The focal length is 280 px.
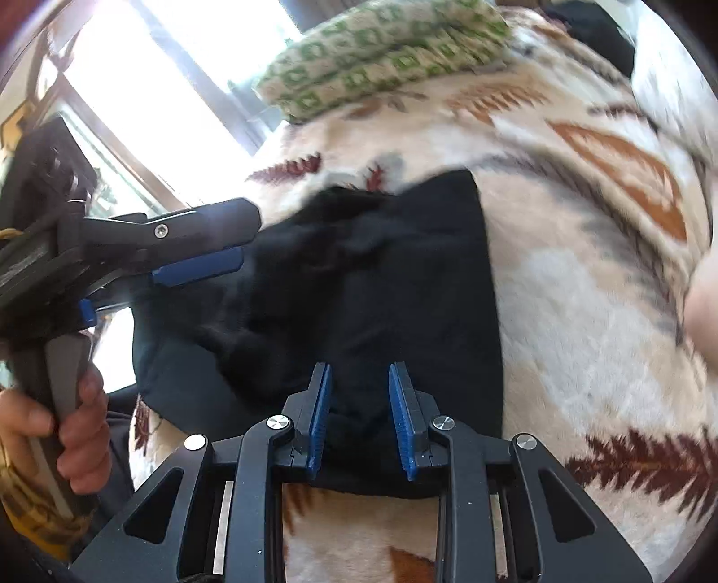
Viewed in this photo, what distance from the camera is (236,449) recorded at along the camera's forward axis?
0.07m

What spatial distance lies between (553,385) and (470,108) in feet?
1.01

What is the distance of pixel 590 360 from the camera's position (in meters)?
0.10

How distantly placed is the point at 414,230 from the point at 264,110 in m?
1.37

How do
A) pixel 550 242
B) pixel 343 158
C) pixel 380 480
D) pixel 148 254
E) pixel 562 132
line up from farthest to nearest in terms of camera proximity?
pixel 343 158 → pixel 562 132 → pixel 550 242 → pixel 380 480 → pixel 148 254

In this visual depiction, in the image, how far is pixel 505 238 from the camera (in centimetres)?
15.7

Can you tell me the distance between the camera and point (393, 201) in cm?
17.8

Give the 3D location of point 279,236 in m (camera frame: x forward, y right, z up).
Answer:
(0.187, -0.055, 0.045)

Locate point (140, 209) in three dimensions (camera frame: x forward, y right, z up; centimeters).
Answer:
(153.7, -164.9, 68.0)

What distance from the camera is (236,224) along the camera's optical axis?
0.10 m

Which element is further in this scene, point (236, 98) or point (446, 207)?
point (236, 98)

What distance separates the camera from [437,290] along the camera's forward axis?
0.451 ft

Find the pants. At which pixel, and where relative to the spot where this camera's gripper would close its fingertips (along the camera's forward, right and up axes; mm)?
(395,292), offset (17, 19, 40)

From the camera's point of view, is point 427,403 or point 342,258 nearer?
point 427,403

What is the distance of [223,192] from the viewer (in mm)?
1717

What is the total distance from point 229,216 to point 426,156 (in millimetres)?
210

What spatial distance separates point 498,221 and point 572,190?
0.237 ft

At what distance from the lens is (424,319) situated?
13.5 centimetres
